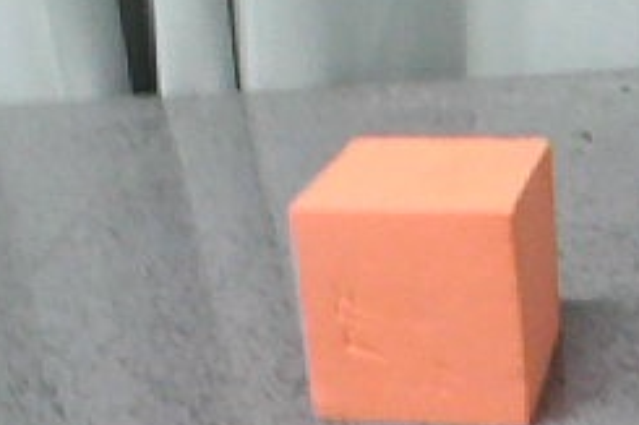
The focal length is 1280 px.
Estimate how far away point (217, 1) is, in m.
0.68
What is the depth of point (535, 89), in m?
0.64
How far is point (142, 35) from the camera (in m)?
0.71
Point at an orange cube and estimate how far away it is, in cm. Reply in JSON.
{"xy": [421, 235], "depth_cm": 32.4}
